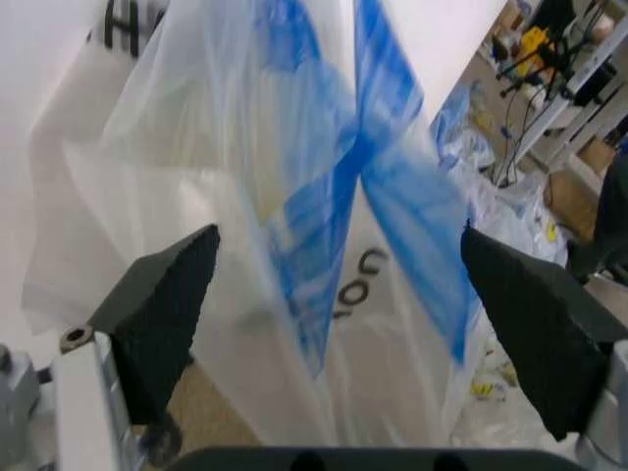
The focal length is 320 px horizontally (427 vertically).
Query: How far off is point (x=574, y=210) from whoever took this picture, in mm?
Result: 1834 mm
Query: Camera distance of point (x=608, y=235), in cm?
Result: 147.6 cm
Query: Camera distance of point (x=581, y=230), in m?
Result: 1.778 m
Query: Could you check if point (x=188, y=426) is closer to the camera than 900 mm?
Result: yes
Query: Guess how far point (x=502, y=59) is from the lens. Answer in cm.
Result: 277.2 cm
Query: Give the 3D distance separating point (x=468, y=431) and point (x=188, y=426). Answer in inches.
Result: 23.5 in
